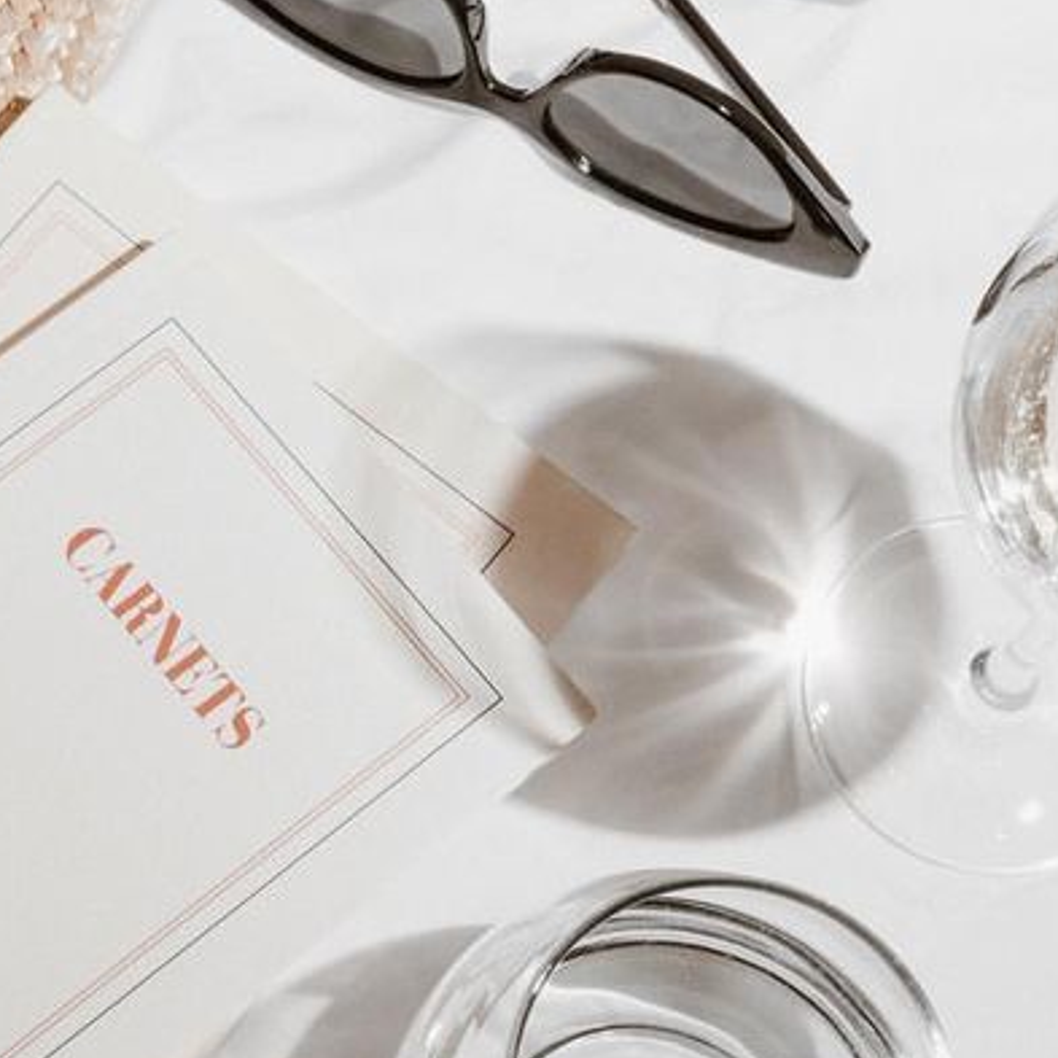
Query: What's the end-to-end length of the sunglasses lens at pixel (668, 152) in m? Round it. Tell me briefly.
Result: I'd guess 0.05 m.
